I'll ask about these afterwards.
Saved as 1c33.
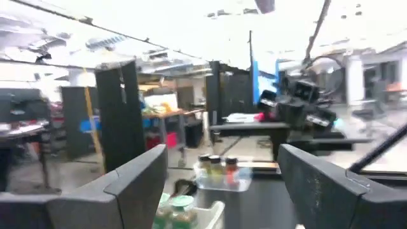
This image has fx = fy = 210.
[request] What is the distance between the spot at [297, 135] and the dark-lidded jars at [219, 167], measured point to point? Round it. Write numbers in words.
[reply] one foot
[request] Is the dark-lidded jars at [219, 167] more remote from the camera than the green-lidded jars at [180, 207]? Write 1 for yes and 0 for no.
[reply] 1
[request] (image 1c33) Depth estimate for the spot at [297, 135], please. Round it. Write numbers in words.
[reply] two feet
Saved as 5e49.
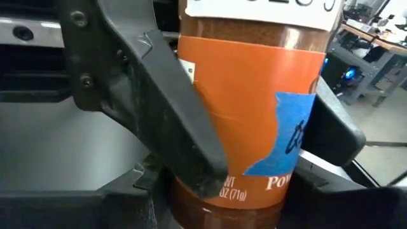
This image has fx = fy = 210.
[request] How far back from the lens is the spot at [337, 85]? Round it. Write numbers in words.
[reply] nine feet
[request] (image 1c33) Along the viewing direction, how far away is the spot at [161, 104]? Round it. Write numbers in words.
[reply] eleven feet
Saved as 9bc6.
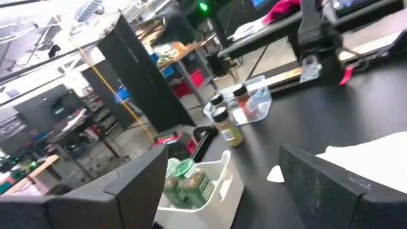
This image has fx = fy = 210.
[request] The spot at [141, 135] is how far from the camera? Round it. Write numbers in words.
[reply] thirteen feet
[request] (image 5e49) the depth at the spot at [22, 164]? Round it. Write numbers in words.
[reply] one foot
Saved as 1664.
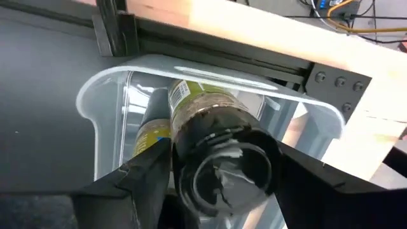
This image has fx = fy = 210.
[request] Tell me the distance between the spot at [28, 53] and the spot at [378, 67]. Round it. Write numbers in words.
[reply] one foot
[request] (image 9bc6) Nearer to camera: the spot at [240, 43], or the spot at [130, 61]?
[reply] the spot at [240, 43]
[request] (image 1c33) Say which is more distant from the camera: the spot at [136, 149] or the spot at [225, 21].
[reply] the spot at [225, 21]
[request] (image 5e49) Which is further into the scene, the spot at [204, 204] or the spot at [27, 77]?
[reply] the spot at [27, 77]
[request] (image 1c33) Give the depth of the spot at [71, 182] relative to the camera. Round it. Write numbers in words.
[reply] eleven feet
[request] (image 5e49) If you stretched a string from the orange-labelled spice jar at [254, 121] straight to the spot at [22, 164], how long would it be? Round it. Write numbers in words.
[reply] one foot
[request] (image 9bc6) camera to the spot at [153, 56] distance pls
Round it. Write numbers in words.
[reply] ten feet
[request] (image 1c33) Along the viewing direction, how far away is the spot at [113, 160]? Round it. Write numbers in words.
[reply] eleven feet
